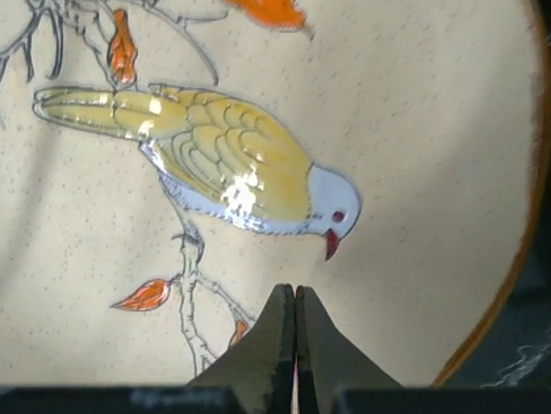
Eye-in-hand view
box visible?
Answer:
No.
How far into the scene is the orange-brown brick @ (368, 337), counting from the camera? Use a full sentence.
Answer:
I don't see any orange-brown brick in this image.
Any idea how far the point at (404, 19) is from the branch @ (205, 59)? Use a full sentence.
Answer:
The Euclidean distance from the point at (404, 19) to the branch @ (205, 59) measures 0.057 m.
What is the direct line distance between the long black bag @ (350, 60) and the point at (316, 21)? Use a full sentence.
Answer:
The camera can't see the long black bag from here.
